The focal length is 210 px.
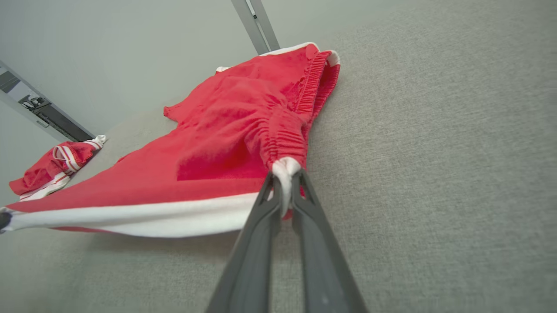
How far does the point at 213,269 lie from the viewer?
16.7 cm

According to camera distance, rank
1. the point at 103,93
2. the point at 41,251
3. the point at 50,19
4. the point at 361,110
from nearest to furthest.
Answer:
the point at 361,110 → the point at 41,251 → the point at 50,19 → the point at 103,93

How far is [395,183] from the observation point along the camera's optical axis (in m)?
0.146

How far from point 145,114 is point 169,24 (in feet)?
1.229

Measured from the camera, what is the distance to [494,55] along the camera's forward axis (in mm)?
177

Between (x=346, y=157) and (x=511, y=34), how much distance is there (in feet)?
0.642

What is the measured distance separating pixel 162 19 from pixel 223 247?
762mm

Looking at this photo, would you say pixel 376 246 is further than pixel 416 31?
No

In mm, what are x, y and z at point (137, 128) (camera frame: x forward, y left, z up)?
(429, 285, 55)

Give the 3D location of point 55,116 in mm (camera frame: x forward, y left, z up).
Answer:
(933, 1015, 179)

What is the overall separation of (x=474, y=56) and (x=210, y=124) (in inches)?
9.46

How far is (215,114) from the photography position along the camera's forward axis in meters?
0.180

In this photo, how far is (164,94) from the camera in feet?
2.799

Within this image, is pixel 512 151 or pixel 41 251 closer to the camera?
pixel 512 151

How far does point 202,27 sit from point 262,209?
75.9cm

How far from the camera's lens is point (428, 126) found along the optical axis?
160mm

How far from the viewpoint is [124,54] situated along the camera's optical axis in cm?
74.4

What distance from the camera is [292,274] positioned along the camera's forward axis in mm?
142

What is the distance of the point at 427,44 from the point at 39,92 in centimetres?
137.6

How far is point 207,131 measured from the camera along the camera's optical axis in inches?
7.17

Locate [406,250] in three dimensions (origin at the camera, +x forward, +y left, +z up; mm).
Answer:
(123, -74, -55)

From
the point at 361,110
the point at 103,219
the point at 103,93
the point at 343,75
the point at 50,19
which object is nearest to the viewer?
the point at 103,219

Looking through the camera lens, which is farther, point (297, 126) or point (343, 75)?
point (343, 75)
